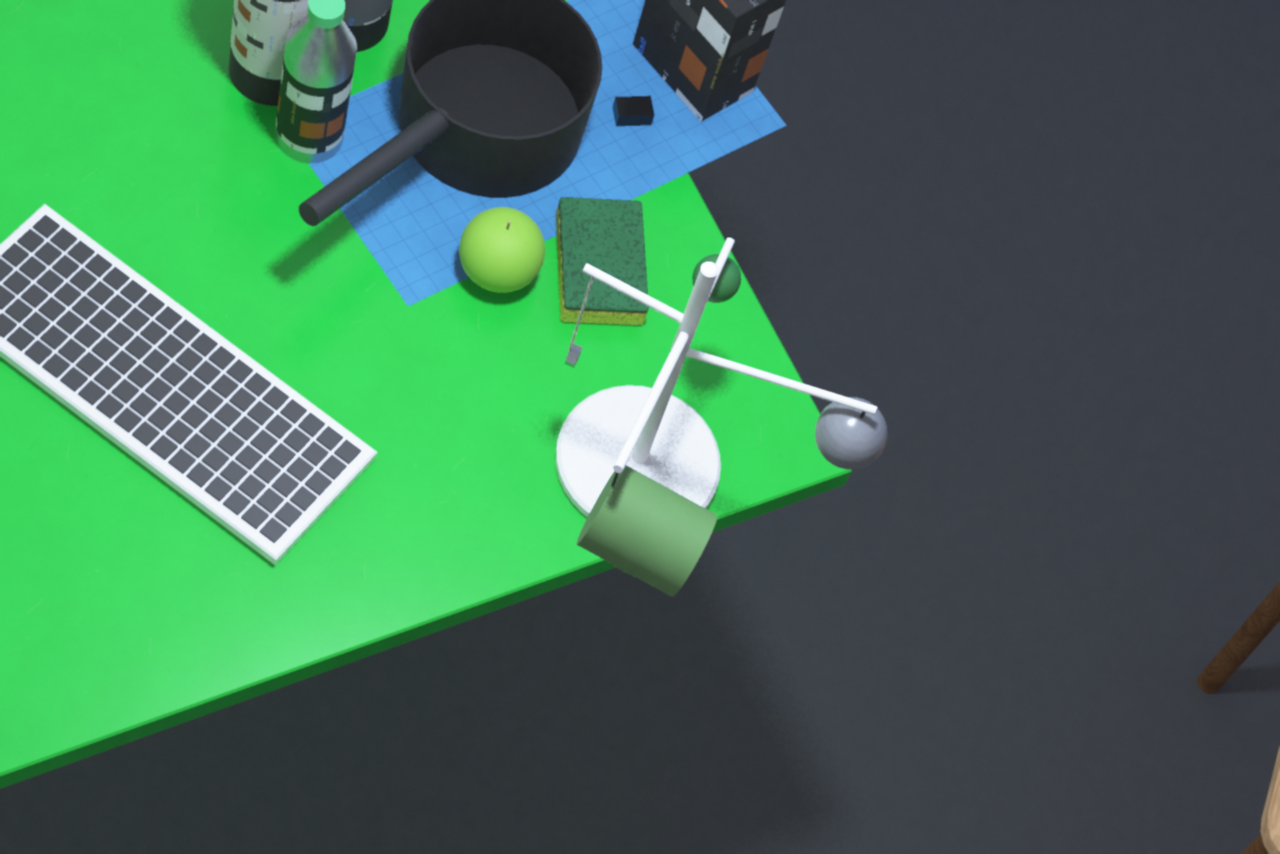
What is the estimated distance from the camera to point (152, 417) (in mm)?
2316

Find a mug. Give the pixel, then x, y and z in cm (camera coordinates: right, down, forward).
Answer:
(647, 530), at (0.6, 7.7, 211.5)

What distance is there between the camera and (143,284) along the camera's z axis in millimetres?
2377

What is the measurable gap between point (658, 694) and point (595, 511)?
1013 mm

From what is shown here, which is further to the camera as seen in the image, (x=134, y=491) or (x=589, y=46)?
(x=589, y=46)

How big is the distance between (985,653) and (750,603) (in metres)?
0.273

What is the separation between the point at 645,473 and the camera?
2.375m

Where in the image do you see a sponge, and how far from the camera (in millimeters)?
(605, 248), 2459 millimeters

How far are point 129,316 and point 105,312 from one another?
0.020 m

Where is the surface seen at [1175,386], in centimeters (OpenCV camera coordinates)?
(64.6, -4.9, 344.2)

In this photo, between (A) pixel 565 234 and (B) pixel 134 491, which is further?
(A) pixel 565 234

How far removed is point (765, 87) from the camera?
3.549 meters

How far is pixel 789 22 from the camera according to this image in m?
3.605

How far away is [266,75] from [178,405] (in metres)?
0.322

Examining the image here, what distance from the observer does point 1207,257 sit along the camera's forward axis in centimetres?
354.3

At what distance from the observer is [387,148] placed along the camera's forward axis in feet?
7.783

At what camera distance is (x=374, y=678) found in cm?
307.5

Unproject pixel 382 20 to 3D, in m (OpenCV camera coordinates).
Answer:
(-0.228, -0.360, 2.526)

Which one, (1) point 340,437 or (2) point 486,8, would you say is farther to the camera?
(2) point 486,8
